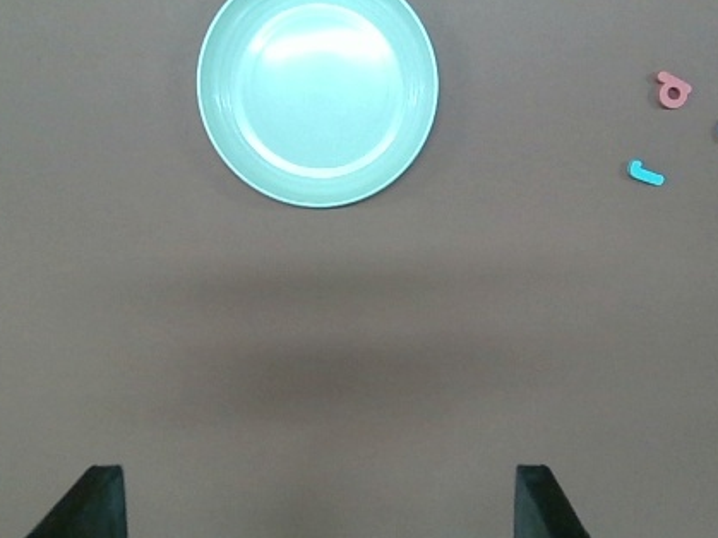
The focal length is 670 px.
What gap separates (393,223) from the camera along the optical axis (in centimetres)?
58.5

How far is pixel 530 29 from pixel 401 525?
1.543 feet

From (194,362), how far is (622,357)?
39.3 cm

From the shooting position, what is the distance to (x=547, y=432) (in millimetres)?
629

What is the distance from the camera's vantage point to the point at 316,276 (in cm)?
59.6

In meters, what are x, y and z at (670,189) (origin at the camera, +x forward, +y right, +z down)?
(0.579, 0.275, -0.071)

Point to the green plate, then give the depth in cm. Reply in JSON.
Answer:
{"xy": [317, 84], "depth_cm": 55.3}

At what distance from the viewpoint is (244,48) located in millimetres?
543

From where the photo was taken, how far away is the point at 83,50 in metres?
0.551

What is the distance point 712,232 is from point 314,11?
0.399m

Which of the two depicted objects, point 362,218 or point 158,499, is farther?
point 158,499

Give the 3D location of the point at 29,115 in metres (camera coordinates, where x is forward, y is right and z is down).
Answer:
(0.563, -0.283, -0.132)

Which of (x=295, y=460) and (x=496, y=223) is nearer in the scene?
(x=496, y=223)

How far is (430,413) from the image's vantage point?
625 millimetres

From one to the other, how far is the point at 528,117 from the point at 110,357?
16.98 inches

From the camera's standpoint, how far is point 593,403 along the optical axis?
0.623 metres

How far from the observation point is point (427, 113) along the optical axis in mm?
541

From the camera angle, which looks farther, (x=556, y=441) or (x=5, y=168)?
(x=556, y=441)
